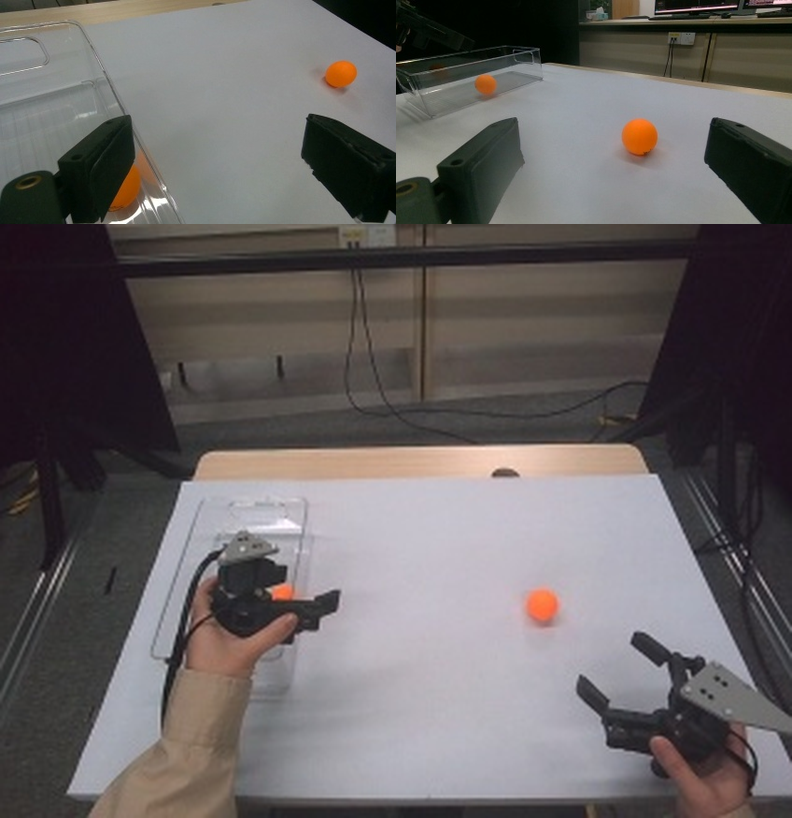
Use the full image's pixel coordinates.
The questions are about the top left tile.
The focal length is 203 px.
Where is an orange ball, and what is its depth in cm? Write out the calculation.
Position in the image: (341, 73)
Opposite edges: (340, 61), (340, 87)
Size in pixels = 87 − 61 = 26 px
True size ≈ 3.9 cm
Distance from the camera = focal length × true size / size in pixels = 203 × 3.9 / 26 = 30.4 cm
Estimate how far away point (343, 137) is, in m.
0.066
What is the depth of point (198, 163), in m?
0.204
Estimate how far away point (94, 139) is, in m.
0.067
